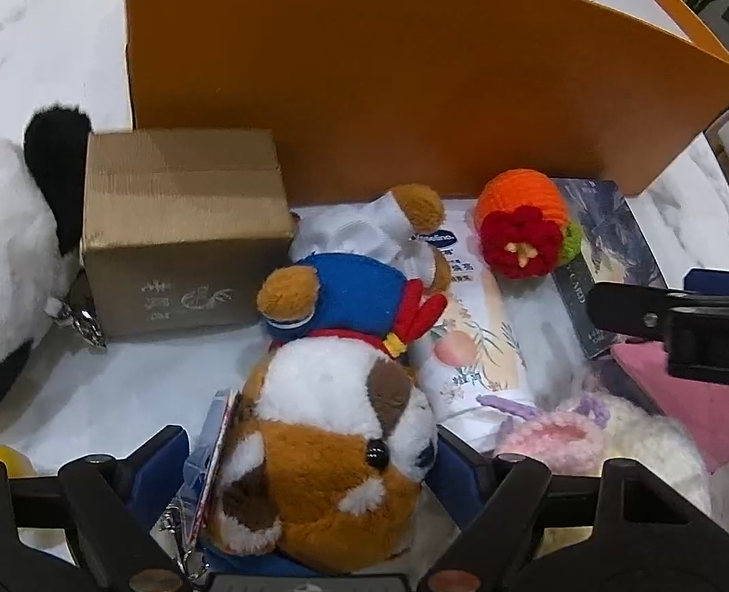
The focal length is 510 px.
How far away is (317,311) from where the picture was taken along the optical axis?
13.5cm

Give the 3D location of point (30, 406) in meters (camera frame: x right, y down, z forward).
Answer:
(-0.113, 0.037, 0.143)

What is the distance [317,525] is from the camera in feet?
0.35

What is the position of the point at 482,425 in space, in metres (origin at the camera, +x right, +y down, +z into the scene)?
(0.038, 0.040, 0.154)

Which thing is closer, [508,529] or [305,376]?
[508,529]

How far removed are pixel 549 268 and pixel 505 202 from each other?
32 millimetres

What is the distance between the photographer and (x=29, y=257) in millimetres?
119

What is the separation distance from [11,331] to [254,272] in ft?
0.25

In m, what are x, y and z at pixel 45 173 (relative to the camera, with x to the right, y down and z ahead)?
(-0.094, -0.038, 0.127)

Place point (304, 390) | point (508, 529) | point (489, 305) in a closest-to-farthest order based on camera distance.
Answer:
point (508, 529) < point (304, 390) < point (489, 305)

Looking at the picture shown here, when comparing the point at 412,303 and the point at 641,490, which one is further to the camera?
the point at 412,303

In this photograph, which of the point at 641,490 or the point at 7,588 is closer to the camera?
the point at 7,588

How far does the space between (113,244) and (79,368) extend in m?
0.06

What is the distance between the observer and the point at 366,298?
0.462 ft

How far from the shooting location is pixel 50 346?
0.506 feet

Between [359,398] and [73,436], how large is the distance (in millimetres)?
102

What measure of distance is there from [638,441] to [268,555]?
112mm

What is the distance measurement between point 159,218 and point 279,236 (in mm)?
33

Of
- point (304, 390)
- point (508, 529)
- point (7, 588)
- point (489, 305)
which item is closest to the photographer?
point (7, 588)

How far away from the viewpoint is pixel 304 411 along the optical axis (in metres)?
0.11

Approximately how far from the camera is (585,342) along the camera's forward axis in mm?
215

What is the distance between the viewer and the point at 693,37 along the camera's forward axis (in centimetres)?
22.1

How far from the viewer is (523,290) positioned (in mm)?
224
